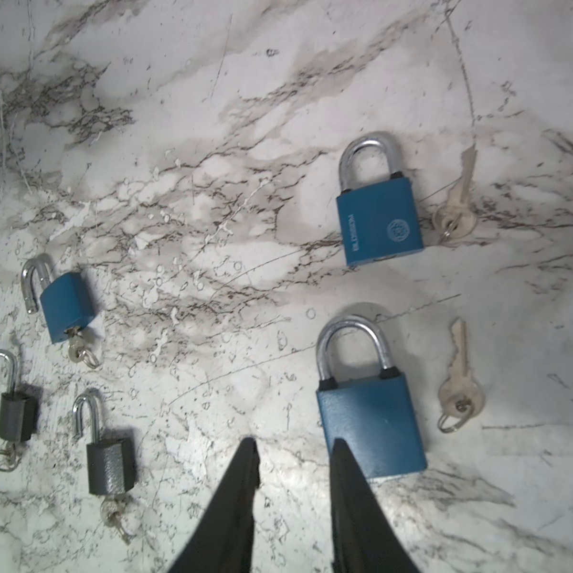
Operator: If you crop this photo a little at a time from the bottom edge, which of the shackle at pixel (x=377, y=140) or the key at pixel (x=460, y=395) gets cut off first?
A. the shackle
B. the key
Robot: B.
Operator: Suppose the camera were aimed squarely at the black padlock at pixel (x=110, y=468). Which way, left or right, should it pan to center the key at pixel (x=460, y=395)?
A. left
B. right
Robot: B.
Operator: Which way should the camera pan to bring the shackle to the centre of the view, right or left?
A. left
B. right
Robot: B.
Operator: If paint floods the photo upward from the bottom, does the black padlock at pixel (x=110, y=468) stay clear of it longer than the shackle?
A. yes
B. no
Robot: B.
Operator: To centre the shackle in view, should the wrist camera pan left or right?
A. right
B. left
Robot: A.
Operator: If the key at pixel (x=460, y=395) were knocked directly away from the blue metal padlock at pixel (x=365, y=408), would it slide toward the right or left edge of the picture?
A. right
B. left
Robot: A.
